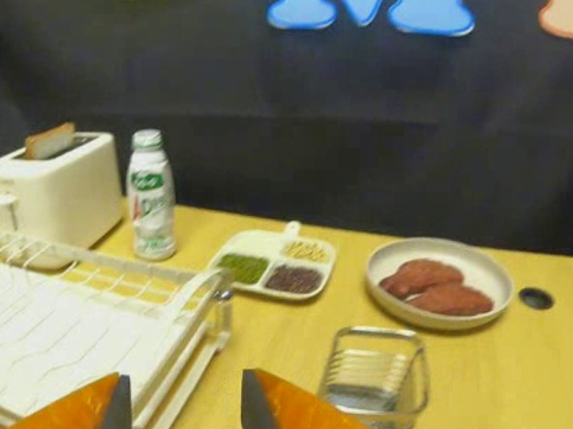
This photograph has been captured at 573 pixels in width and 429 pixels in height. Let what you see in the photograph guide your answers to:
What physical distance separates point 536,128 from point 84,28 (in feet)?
2.813

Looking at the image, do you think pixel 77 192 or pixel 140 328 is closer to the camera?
pixel 140 328

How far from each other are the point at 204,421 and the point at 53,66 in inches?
31.80

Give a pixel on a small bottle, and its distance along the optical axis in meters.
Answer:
[151, 197], 0.576 meters

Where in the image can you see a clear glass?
(375, 376)

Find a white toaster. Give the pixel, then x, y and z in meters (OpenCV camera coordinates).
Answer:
[53, 190], at (-0.290, -0.034, 0.520)

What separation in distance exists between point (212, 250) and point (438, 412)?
16.50 inches

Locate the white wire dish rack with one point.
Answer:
(21, 328)

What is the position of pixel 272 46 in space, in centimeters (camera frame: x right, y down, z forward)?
(-1.4, -32.4, 72.5)

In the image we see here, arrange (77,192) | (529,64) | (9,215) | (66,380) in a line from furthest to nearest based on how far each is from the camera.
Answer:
(529,64) > (77,192) > (9,215) > (66,380)

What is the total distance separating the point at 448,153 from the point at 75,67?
0.721 meters

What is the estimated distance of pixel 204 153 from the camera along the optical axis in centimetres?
82.2

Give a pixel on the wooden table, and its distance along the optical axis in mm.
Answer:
(544, 418), 354 mm

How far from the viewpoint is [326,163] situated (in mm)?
795

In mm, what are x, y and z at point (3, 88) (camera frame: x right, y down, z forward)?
(-607, -320, 824)

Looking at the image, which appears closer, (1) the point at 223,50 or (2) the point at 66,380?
(2) the point at 66,380

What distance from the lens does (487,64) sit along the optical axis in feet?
2.221

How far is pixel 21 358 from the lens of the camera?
0.377 metres

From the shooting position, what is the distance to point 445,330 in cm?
50.2

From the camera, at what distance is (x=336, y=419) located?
112 millimetres

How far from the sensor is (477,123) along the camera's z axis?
0.721m

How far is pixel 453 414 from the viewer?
37.3 centimetres
